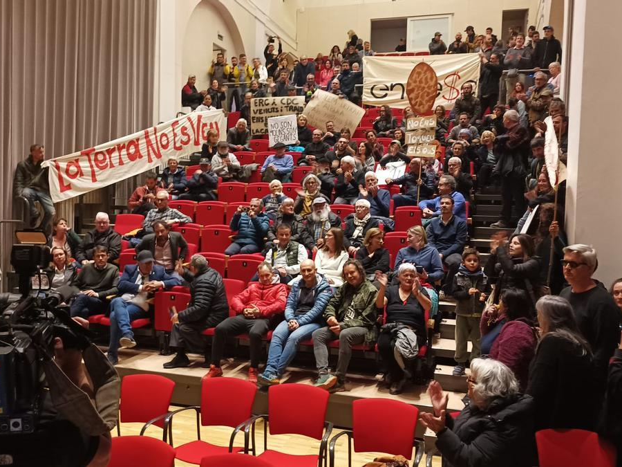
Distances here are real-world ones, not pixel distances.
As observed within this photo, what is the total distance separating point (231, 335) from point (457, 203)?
325 cm

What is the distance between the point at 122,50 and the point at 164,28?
5.17ft

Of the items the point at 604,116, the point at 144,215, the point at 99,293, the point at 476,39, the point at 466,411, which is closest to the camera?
the point at 466,411

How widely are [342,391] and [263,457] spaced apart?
1.90 m

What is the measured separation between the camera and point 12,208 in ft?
28.4

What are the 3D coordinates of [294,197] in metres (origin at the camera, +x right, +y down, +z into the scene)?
(-0.25, -0.54, 9.29)

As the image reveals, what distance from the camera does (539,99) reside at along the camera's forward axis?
8.49m

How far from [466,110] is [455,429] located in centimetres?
876

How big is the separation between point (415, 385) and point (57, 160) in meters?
6.34

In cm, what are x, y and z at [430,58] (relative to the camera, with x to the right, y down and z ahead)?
(243, -357, 1262)

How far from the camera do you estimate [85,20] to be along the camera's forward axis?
33.5 feet

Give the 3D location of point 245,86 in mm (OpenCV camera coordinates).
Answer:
(-1540, -3447, 14359)

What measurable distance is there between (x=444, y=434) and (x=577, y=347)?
2.74 feet

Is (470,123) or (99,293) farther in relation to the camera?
(470,123)

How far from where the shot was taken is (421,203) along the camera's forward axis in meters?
8.17

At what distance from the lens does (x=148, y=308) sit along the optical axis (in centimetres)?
666

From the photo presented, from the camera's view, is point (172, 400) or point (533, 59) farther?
point (533, 59)

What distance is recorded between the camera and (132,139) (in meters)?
10.4

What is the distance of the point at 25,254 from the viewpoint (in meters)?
1.89

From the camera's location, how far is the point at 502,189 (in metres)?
8.07

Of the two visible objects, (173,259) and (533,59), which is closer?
(173,259)

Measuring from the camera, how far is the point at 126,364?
625 centimetres

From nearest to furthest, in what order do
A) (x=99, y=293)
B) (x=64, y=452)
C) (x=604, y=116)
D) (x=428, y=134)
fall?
(x=64, y=452)
(x=604, y=116)
(x=99, y=293)
(x=428, y=134)
